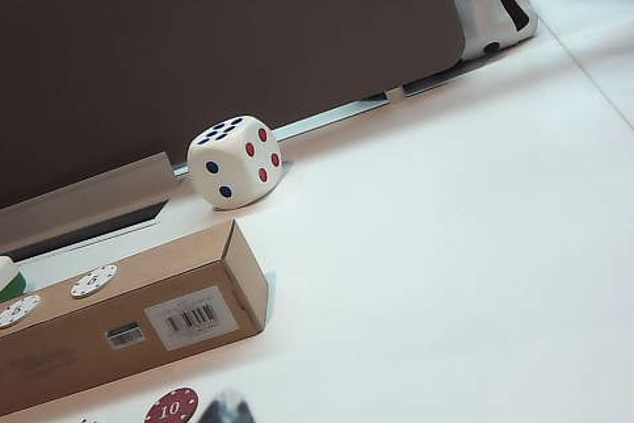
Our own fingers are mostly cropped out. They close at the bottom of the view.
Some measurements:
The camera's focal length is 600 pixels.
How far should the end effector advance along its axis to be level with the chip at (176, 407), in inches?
7.7 in.

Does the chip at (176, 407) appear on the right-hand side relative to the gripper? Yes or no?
No.

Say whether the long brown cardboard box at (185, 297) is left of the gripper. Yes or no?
Yes.

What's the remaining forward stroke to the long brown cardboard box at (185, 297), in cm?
25.6 cm.

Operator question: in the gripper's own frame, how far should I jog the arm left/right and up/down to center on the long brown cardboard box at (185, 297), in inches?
Left: 2.7 in; down: 8.7 in.

